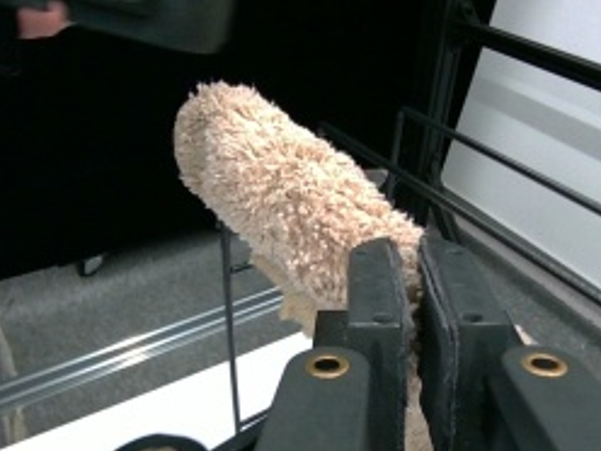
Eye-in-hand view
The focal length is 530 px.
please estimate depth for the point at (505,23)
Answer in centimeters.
Maybe 141.0 cm.
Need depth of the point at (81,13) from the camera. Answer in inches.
Roughly 6.0 in.
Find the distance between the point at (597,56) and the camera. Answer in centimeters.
Roughly 121.0 cm.
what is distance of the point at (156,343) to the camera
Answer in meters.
The depth is 1.346 m.
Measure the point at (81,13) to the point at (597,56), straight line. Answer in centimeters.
Approximately 135.7 cm.
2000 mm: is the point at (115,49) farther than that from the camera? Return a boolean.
false
